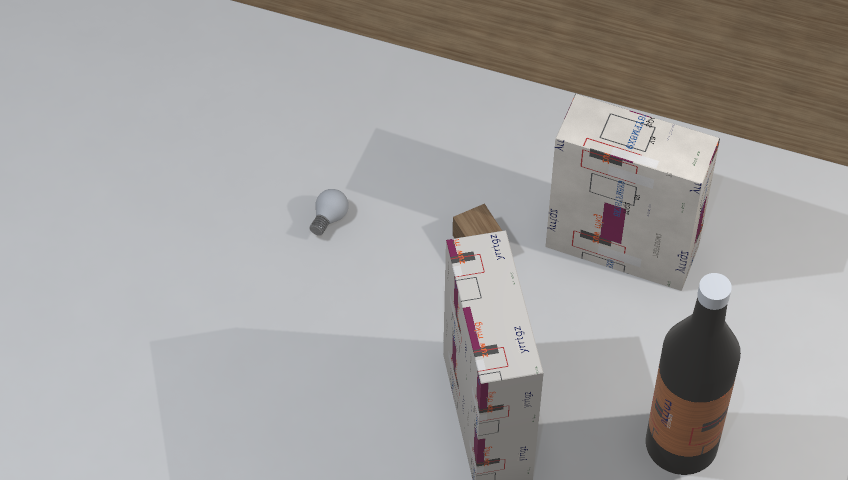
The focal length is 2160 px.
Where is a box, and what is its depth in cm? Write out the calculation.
Location: (629, 191)
Edge pixels: (553, 169), (704, 215)
Size in pixels = √((704 − 553)² + (215 − 169)²) = 158 px
Real size ≈ 16.7 cm
Distance = focal length × real size / size in pixels = 2160 × 16.7 / 158 = 228.3 cm
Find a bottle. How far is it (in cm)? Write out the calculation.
Location: (694, 383)
Edge pixels: (659, 366), (734, 380)
Size in pixels = √((734 − 659)² + (380 − 366)²) = 76 px
Real size ≈ 7.3 cm
Distance = focal length × real size / size in pixels = 2160 × 7.3 / 76 = 207.5 cm
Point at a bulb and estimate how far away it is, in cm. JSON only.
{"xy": [328, 210], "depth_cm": 238.3}
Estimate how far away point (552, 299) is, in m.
2.355
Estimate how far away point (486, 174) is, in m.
2.449
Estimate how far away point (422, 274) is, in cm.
237.2
